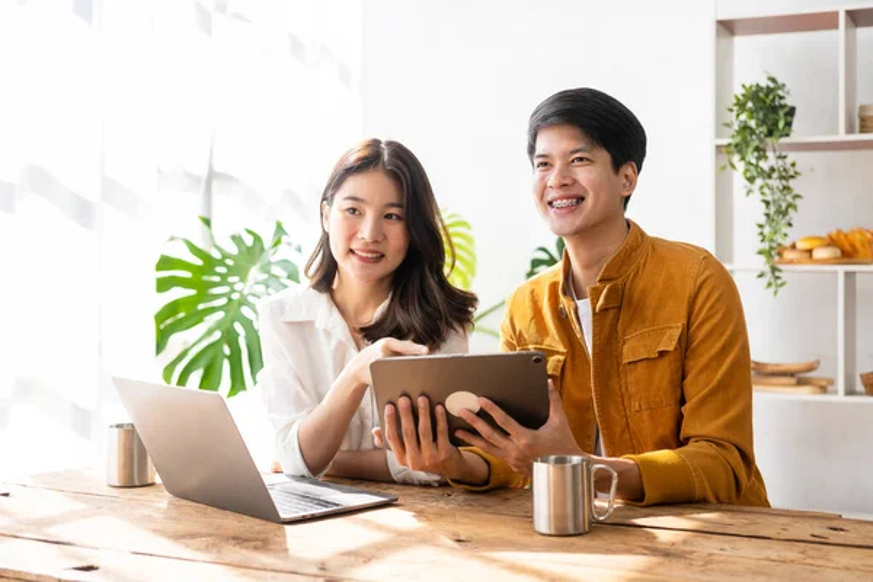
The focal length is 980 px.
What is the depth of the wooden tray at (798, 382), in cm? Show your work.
Endpoints: (752, 380), (834, 383)
True size ~ 27.8 cm
Apparent size = sqrt((834 - 752)**2 + (383 - 380)**2) = 82 px
Depth = focal length * true size / apparent size = 980 * 27.8 / 82 = 332.2 cm
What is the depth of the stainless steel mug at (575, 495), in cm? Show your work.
Endpoints: (531, 495), (616, 495)
True size ~ 12.5 cm
Apparent size = 616 - 531 = 85 px
Depth = focal length * true size / apparent size = 980 * 12.5 / 85 = 144.1 cm
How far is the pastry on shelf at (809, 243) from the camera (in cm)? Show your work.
Endpoints: (795, 247), (827, 237)
True size ~ 11.3 cm
Apparent size = sqrt((827 - 795)**2 + (247 - 237)**2) = 34 px
Depth = focal length * true size / apparent size = 980 * 11.3 / 34 = 325.7 cm
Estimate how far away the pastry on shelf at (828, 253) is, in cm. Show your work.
Endpoints: (811, 253), (842, 253)
True size ~ 10.0 cm
Apparent size = 842 - 811 = 31 px
Depth = focal length * true size / apparent size = 980 * 10.0 / 31 = 316.1 cm
